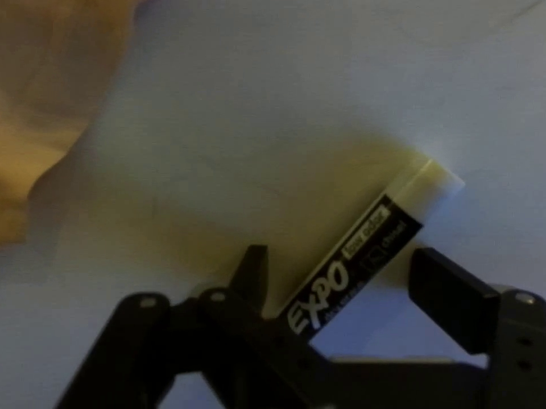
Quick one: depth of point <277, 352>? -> About 90 millimetres from the camera.
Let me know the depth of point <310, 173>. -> Depth: 148 millimetres.
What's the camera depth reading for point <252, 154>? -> The depth is 145 millimetres.
